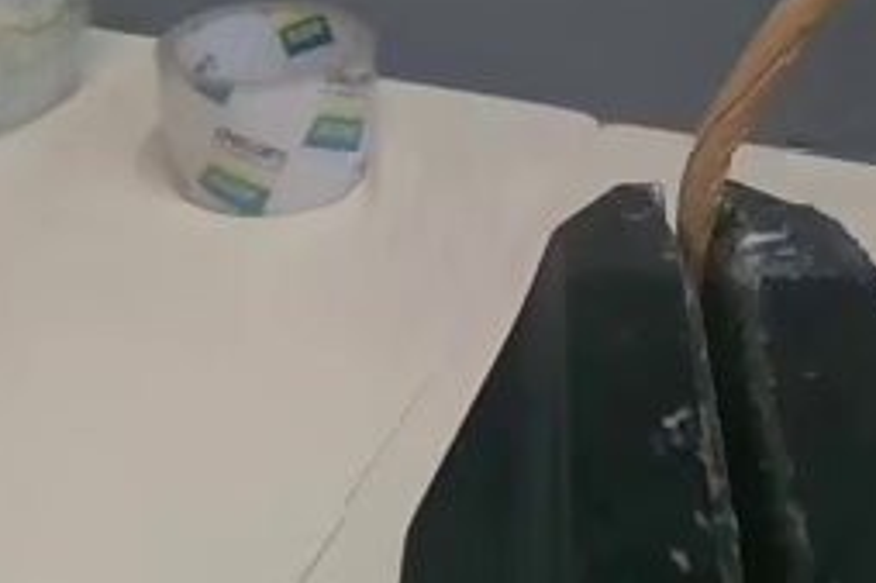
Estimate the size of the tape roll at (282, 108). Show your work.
Real size ≈ 8.6 cm
Opposite edges: (160, 108), (374, 108)
Size in pixels = 374 - 160 = 214 px
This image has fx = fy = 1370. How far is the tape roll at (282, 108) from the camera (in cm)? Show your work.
Depth = focal length · real size / size in pixels = 1370 · 8.6 / 214 = 55.1 cm
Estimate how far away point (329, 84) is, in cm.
54.0
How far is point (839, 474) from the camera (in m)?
0.06
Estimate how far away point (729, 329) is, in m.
0.07
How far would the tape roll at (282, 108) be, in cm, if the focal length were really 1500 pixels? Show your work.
Depth = focal length · real size / size in pixels = 1500 · 8.6 / 214 = 60.3 cm
